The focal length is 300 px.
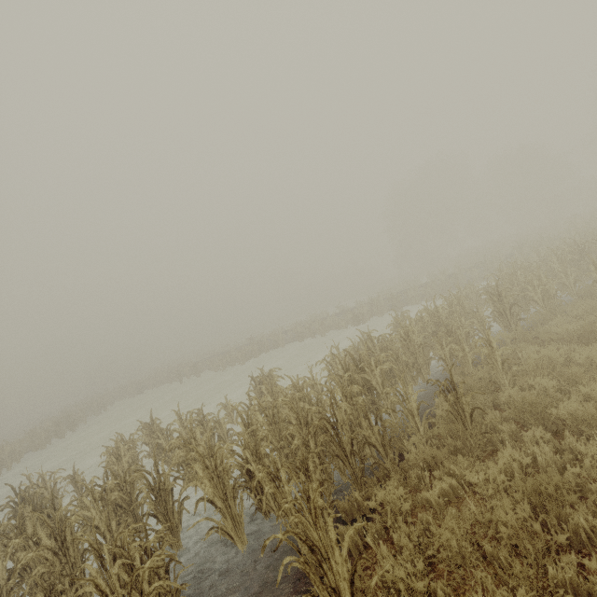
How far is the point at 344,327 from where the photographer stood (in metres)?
24.4

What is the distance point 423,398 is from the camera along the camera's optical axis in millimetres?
7977

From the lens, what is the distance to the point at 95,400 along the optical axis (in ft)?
105

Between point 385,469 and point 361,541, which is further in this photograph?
point 385,469

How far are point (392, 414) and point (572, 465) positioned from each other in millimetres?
3617

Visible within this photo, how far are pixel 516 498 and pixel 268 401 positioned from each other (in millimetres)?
5658

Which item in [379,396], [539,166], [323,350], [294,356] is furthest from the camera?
[539,166]

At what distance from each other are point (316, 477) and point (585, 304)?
8971mm

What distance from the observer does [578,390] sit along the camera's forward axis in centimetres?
520

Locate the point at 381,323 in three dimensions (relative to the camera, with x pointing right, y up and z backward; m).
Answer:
(6.38, -1.89, -22.83)

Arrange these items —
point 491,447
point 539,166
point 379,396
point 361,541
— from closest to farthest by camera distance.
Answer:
point 361,541, point 491,447, point 379,396, point 539,166

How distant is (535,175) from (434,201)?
12088 mm

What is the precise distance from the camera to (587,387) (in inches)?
194

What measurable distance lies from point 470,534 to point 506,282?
10734 millimetres

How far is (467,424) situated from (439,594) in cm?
249

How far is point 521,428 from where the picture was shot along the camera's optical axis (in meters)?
5.41

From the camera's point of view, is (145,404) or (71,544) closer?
(71,544)

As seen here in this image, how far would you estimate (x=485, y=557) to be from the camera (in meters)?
3.55

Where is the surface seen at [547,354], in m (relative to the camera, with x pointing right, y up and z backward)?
(5.35, -1.19, -6.42)

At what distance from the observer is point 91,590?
380cm

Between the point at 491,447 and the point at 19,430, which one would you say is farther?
the point at 19,430
